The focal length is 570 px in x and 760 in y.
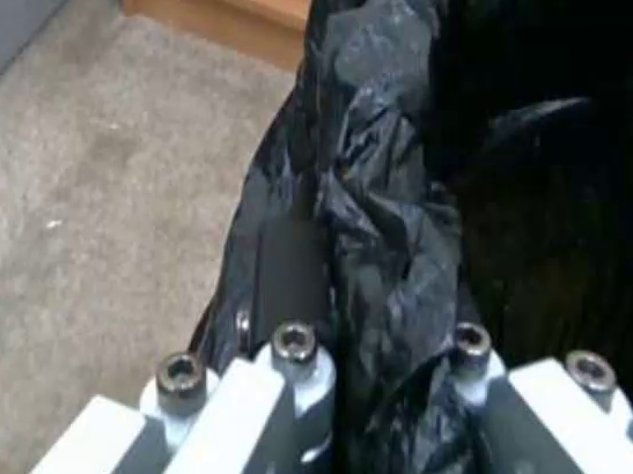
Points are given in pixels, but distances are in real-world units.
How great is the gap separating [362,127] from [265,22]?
26.31 inches

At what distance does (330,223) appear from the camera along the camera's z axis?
0.11 meters

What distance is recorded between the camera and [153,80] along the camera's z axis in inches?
27.60

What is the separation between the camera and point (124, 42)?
0.73m

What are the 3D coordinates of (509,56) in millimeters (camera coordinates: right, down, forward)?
(62, -44, 184)

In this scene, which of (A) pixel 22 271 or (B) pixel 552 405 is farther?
(A) pixel 22 271

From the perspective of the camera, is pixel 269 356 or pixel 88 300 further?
pixel 88 300

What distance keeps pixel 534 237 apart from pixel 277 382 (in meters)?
0.17

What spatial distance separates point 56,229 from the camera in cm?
53.2

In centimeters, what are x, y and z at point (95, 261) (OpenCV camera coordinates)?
(-20.6, 1.7, 52.1)

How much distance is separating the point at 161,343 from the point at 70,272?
10.3cm

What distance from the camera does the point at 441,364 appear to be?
0.317ft

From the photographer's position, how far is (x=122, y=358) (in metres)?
0.47

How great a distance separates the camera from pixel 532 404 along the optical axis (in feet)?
0.28

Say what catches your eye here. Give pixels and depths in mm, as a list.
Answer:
- folded black bag [547, 86]: 199 mm

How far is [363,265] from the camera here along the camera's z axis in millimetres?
106

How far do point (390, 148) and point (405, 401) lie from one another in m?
0.04
